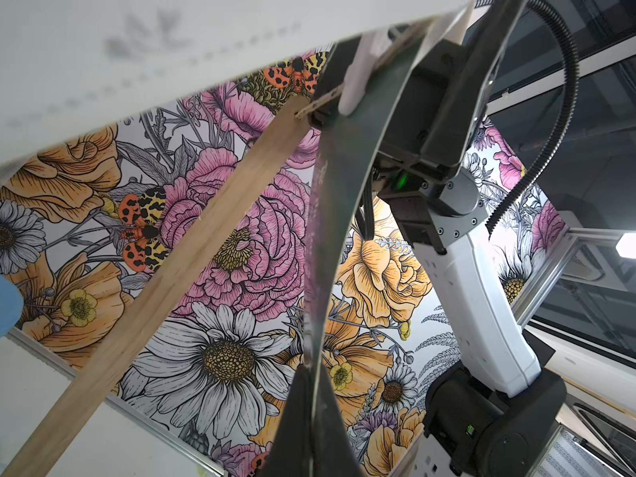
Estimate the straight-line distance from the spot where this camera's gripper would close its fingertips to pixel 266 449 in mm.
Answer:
650

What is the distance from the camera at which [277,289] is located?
583mm

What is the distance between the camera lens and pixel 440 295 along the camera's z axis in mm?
289

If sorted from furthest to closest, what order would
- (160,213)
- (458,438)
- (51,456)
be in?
1. (160,213)
2. (458,438)
3. (51,456)

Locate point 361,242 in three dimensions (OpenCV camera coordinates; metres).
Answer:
(0.099, 0.007, 0.619)

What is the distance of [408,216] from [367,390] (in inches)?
20.62

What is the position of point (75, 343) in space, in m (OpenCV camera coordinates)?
(-0.454, 0.184, 0.498)

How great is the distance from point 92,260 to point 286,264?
14.32 inches

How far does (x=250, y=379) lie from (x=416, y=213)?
1.662 feet

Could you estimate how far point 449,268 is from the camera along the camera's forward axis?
0.260 m

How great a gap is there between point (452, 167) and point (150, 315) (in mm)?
245

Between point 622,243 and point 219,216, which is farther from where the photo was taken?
point 622,243

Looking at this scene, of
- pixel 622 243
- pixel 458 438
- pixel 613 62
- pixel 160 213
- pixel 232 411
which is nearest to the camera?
pixel 458 438

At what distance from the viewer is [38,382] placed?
38.4 cm

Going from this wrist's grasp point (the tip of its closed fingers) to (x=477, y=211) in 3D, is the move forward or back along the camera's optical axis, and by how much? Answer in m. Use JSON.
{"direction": "forward", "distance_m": 0.159}

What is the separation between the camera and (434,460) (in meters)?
0.295

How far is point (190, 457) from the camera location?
0.481 metres

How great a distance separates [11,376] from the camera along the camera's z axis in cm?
36.4

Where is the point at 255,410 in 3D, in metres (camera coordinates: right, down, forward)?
(-0.137, 0.349, 0.592)

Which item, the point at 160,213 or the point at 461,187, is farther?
the point at 160,213

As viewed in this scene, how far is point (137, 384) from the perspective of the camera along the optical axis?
529mm

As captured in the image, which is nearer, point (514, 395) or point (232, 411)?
point (514, 395)

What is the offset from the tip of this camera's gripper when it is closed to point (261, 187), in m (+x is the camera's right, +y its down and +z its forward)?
(-0.046, -0.088, 0.125)

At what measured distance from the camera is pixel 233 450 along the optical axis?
58.6cm

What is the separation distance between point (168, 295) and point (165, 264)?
0.078 ft

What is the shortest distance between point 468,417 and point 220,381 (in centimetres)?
47.1

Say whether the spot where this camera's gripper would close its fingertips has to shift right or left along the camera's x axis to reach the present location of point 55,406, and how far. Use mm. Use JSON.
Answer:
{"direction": "left", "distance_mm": 209}
